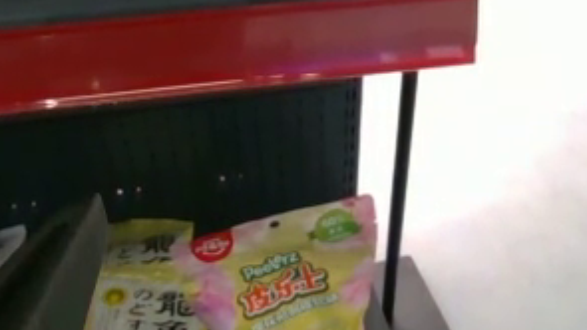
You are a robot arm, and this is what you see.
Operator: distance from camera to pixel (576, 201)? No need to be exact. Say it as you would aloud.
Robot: One hundred sixty-four centimetres.
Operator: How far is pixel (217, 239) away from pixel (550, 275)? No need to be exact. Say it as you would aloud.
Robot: One hundred fourteen centimetres.
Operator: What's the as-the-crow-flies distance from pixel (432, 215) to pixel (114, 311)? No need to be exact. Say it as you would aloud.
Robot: One hundred seven centimetres.
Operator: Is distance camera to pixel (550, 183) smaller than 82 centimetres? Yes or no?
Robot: No.
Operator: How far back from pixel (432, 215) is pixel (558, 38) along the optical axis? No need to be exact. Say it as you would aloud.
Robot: Sixty centimetres.
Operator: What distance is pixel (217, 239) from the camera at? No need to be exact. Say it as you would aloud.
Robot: Fifty-three centimetres.
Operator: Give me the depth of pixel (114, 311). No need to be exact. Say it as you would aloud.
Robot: Sixty-eight centimetres.
